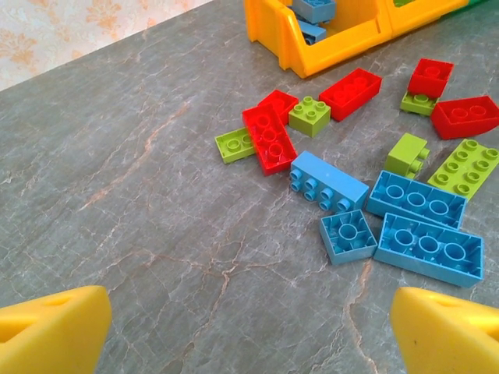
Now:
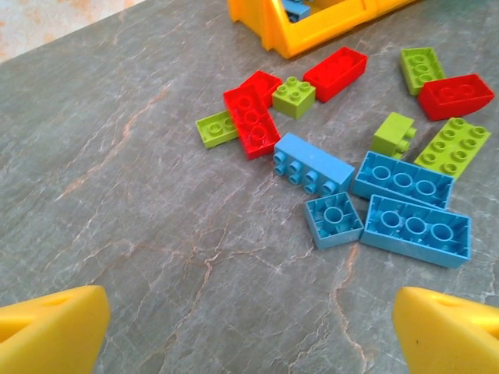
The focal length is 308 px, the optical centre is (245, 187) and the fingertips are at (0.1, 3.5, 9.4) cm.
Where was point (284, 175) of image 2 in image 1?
[300, 191]
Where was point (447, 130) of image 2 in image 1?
[460, 151]
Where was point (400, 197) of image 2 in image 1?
[413, 216]
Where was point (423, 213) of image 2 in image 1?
[436, 233]
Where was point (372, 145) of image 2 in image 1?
[386, 164]
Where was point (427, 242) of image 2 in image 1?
[440, 261]
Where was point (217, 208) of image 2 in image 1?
[235, 221]
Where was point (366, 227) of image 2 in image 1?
[380, 244]
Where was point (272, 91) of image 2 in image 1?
[289, 110]
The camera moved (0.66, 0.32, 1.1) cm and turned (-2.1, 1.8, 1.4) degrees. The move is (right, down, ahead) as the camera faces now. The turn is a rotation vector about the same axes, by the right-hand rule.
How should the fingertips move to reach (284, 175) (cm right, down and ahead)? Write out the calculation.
Match in image 1: (300, 191)
Lens distortion: small
Without the rotation = (300, 191) rotated by (2.1, -1.8, -1.4) degrees = (290, 178)
Shift in x = 290 − 284 = 6 px, too small to triangulate
Estimated depth ≈ 27.1 cm
Right of the camera = (x − centre x) × depth / focal length = (284 − 245) × 27.1 / 308 = 3.4 cm
Down from the camera = (y − centre y) × depth / focal length = (175 − 187) × 27.1 / 308 = -1.1 cm
From the fingertips = (right, down, depth) − fingertips = (3.4, -1.1, 27.1) − (0.1, 3.5, 9.4) = (3.3, -4.6, 17.7) cm
If I closed now, would that point be between the fingertips? no
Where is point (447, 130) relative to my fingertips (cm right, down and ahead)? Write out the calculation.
Match in image 1: (460, 151)
Lens distortion: small
Without the rotation = (460, 151) rotated by (2.1, -1.8, -1.4) degrees = (446, 135)
Shift in y = 135 − 130 = 5 px, too small to triangulate
Estimated depth ≈ 25.2 cm
Right of the camera ≈ 16.8 cm
Down from the camera ≈ -4.7 cm
From the fingertips = (right, down, depth) − fingertips = (16.8, -4.7, 25.2) − (0.1, 3.5, 9.4) = (16.7, -8.2, 15.8) cm
If I closed now, would that point be between the fingertips? no
